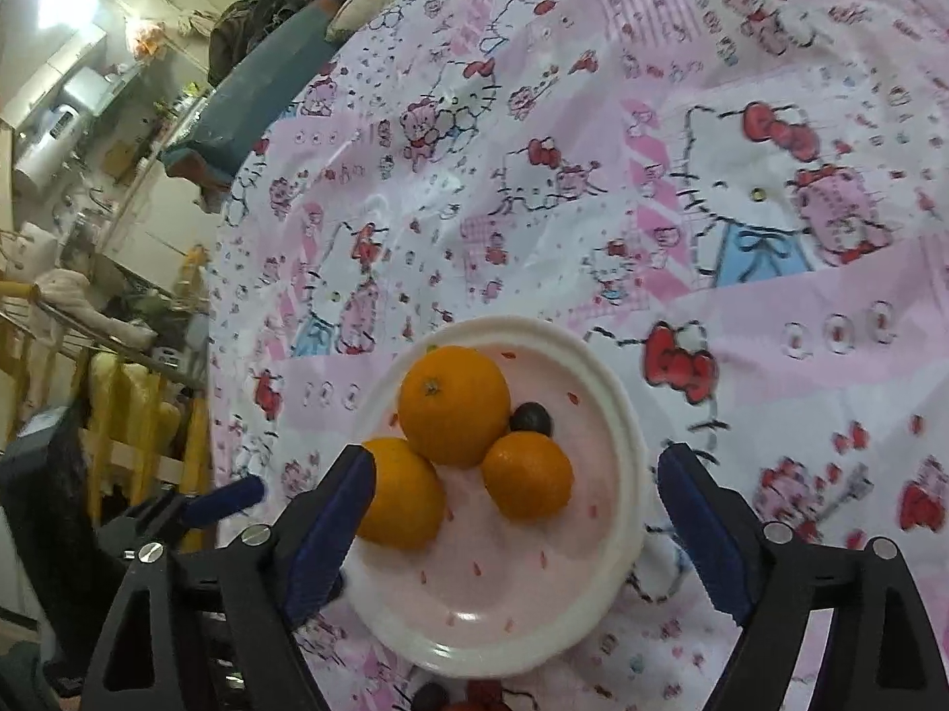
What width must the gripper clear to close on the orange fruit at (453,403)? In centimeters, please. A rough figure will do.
6
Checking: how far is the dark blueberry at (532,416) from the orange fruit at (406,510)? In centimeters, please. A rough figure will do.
8
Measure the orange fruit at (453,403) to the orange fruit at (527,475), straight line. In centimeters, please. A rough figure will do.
5
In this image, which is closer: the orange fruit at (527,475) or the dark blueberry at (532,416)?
orange fruit
